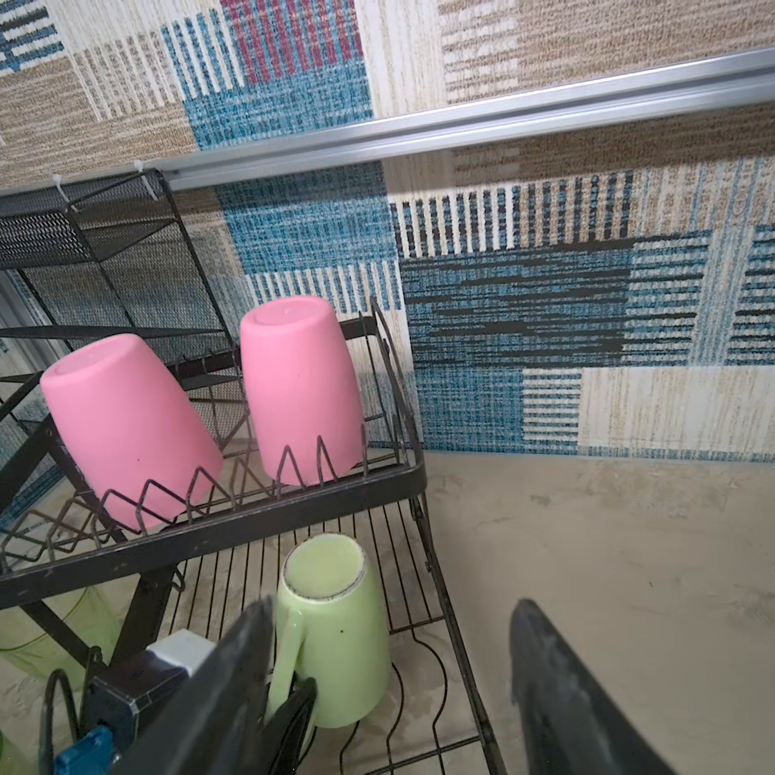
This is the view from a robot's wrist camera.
Input: How far should you strafe to line up with the pink cup at (130, 423)?
A. right 164 millimetres
B. left 164 millimetres
Output: B. left 164 millimetres
Input: What's the camera's distance to the pale-green mug at (328, 604)?
A. 282 millimetres
B. 175 millimetres
Output: A. 282 millimetres
Input: The pale-green mug at (328, 604), left of the hand or right of it?
A. left
B. right
Output: A. left
